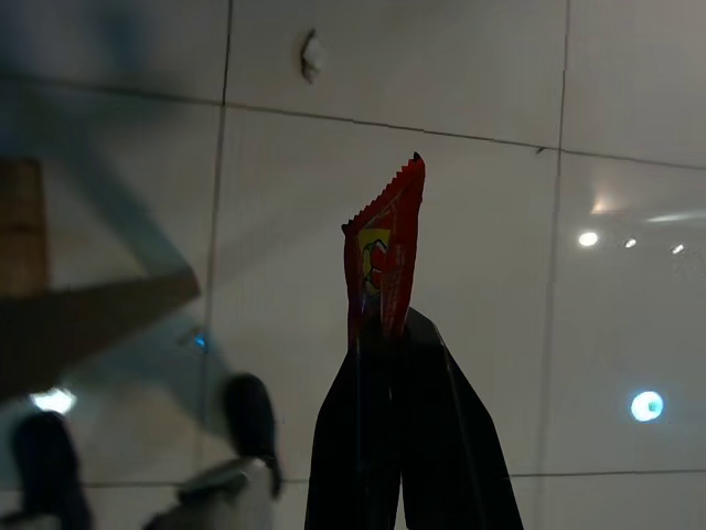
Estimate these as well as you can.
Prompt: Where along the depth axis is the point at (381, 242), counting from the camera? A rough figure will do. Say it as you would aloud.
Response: four inches

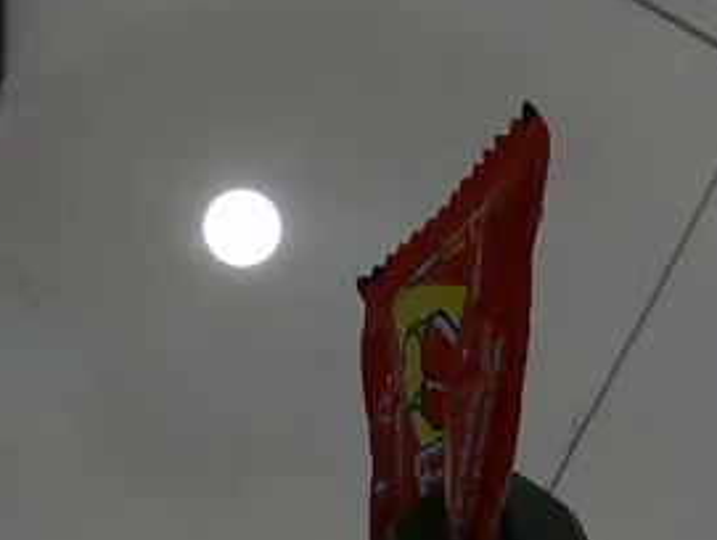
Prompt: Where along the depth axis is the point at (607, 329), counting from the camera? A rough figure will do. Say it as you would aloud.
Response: twenty-nine inches

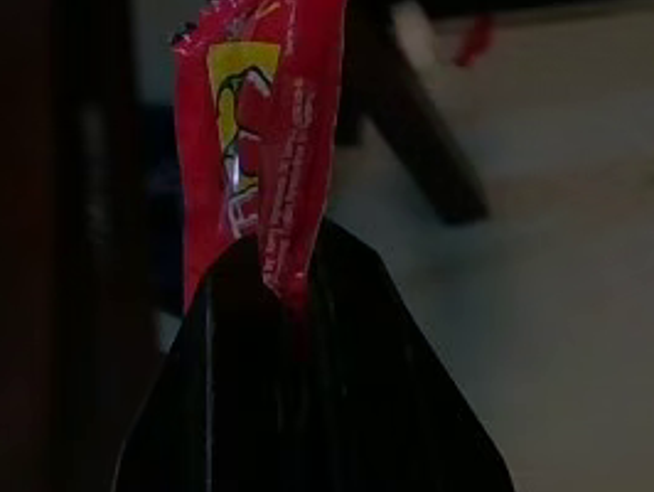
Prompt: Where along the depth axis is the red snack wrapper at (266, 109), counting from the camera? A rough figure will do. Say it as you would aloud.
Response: four inches

